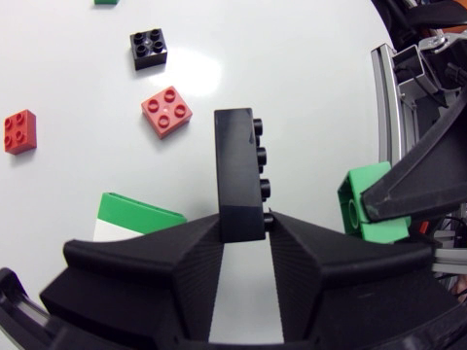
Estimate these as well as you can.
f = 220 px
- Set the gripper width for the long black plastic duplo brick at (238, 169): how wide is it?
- approx. 2.2 cm
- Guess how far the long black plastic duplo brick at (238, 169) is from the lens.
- approx. 11.3 cm
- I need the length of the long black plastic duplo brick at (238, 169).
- approx. 7.1 cm
